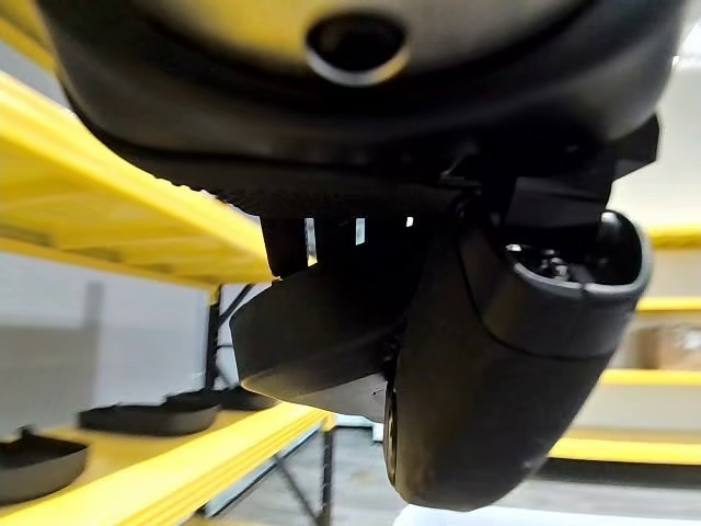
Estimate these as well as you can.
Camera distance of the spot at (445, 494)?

88 mm

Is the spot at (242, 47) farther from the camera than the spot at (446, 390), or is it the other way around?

The spot at (446, 390)

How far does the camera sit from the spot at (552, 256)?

62 mm

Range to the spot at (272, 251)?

119 mm

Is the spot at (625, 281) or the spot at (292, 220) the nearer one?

The spot at (625, 281)

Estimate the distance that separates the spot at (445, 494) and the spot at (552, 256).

68 mm

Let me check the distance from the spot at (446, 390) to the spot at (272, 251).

76 mm

